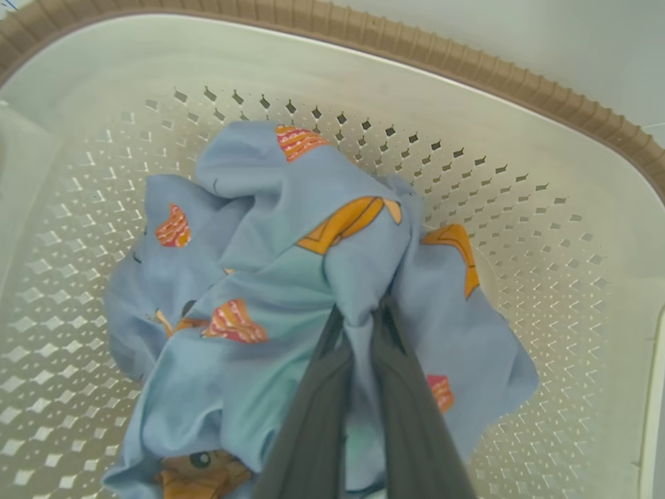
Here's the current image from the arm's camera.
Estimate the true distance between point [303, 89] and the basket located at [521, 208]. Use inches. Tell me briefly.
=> Approximately 5.5 in.
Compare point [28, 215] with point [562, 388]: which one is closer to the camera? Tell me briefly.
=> Closer: point [28, 215]
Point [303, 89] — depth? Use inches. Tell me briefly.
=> Roughly 6.3 in from the viewpoint.
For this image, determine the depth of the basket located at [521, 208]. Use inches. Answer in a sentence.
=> Its depth is about 7.4 in.
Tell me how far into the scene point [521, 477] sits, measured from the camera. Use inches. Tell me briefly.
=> 7.2 in, roughly.
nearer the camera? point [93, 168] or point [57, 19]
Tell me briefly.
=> Looks like point [57, 19].
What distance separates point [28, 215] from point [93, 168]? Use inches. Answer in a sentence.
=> I get 1.4 in.
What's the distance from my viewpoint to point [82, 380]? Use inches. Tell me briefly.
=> About 7.4 in from the camera.
